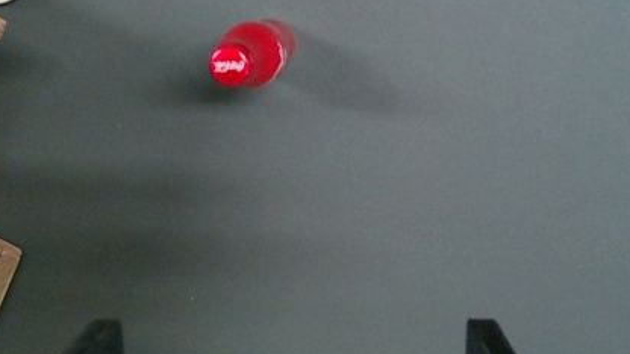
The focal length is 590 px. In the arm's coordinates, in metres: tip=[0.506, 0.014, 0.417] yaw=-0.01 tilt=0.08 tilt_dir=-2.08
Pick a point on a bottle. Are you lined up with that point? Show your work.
Bottle: pixel (255, 50)
Where the gripper would land: (332, 99)
Error right in the picture ≈ -0.049 m
Error up in the picture ≈ 0.060 m
Picture right, in the arm's axes = (cos(yaw), sin(yaw)) = (cos(-0.01), sin(-0.01)) = (1.000, -0.010)
Picture up, in the arm's axes = (-sin(yaw), cos(yaw)) = (0.010, 1.000)
Move = error right * picture right + error up * picture up = -0.049 * (1.000, -0.010) + 0.060 * (0.010, 1.000) = (-0.048, 0.060) m
Target = tip + move = (0.506, 0.014) + (-0.048, 0.060) = (0.458, 0.074) m
Length of the move = sqrt((-0.048)^2 + 0.060^2) = 0.077 m
Lined up (within 0.02 m)? 0.077 >= 0.02, so no
